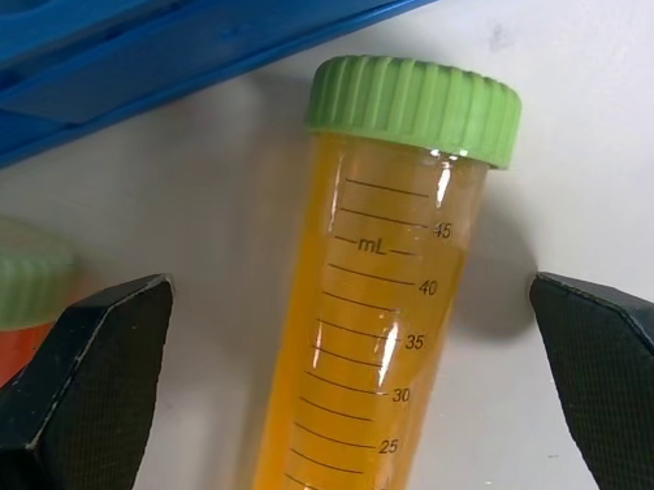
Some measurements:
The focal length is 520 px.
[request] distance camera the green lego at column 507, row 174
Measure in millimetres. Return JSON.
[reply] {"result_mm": null}
[request] How far from the camera would you say the point at column 128, row 280 is in millimetres? Return JSON.
[reply] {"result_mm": 107}
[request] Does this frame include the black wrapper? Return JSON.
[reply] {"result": false}
[request] Which is closest to the camera between the point at column 450, row 302 and the point at column 98, row 387? Return JSON.
[reply] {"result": "point at column 98, row 387"}
[request] Point to a yellow-orange tube. Return JSON.
[reply] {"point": [377, 325]}
